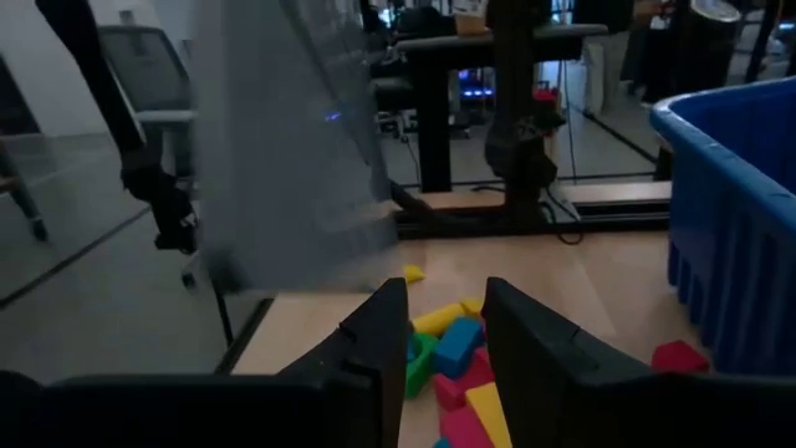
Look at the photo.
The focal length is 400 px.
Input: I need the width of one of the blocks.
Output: 0.035 meters
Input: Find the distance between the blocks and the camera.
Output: 0.391 meters
